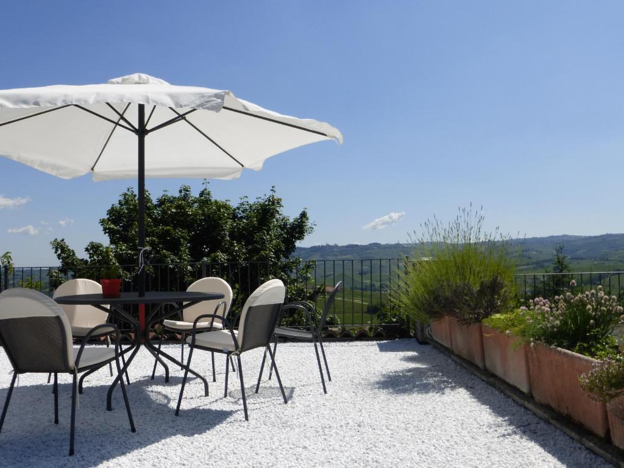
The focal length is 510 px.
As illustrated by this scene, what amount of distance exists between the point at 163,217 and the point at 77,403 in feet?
46.9

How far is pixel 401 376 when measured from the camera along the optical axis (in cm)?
457

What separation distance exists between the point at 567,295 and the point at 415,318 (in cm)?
195

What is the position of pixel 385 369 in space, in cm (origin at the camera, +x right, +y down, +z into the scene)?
(70, 130, 489)

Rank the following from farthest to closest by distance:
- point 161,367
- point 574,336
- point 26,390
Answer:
point 161,367, point 26,390, point 574,336

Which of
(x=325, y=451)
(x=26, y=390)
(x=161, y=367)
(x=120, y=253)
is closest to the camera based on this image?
(x=325, y=451)

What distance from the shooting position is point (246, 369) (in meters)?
4.89

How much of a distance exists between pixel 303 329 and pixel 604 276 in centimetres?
455

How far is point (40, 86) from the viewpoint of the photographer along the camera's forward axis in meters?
3.60

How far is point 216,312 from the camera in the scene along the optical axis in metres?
4.80

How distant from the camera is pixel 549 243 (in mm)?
12062

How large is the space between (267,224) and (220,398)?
1454 cm

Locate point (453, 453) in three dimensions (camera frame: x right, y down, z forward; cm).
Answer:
(73, 113, 263)

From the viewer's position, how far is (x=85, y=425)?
3154 mm

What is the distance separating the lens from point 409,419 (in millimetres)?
3248

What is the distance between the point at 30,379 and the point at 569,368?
171 inches

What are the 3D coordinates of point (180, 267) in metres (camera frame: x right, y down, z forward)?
(-3.79, 0.96, 14.70)

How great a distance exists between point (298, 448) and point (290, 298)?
13.5 meters

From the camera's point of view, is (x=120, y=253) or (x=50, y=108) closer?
(x=50, y=108)

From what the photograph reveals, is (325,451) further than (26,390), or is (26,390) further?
(26,390)

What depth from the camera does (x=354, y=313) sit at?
7348mm

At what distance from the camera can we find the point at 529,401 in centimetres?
335

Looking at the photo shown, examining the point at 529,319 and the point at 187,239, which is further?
the point at 187,239
